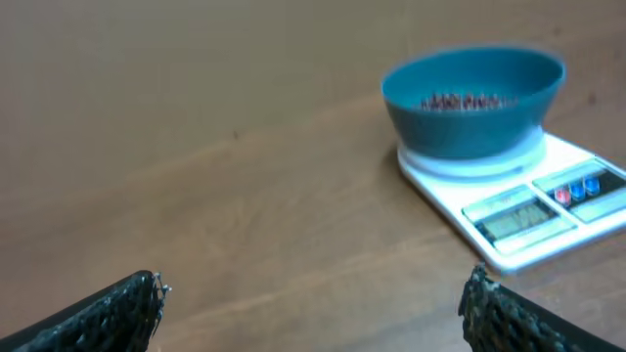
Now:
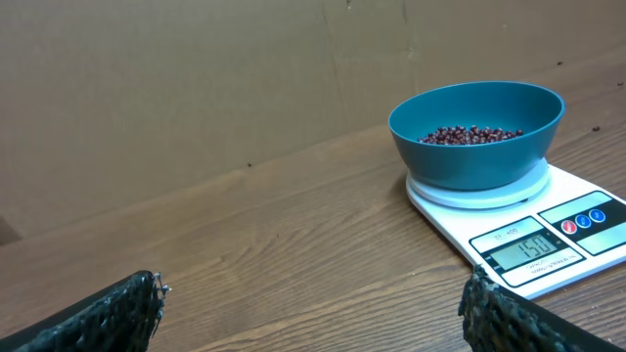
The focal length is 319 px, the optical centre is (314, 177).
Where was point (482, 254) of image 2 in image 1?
[474, 223]
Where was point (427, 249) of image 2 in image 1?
[419, 219]
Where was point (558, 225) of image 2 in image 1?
[551, 193]
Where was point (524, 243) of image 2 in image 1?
[517, 212]
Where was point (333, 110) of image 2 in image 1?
[323, 78]
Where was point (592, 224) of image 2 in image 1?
[585, 192]
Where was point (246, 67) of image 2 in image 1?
[231, 32]
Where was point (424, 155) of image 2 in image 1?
[418, 123]
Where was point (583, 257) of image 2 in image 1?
[575, 225]
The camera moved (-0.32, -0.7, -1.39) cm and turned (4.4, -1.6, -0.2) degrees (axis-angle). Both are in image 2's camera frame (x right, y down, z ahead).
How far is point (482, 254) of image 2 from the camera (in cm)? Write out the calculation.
In image 1: (474, 223)
Lens distortion: small
With the camera's turn undone = (474, 223) rotated by (-4.4, 1.6, 0.2) degrees = (488, 250)
Disparity in x = 488 - 482 = 6 px, too small to triangulate
Depth by eye: about 27.4 cm
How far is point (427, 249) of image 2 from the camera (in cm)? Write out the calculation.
In image 1: (419, 219)
Lens distortion: small
With the camera's turn undone = (419, 219) rotated by (-4.4, 1.6, 0.2) degrees = (430, 245)
Disparity in y = 245 - 249 = -4 px, too small to triangulate
Depth by eye: about 31.9 cm
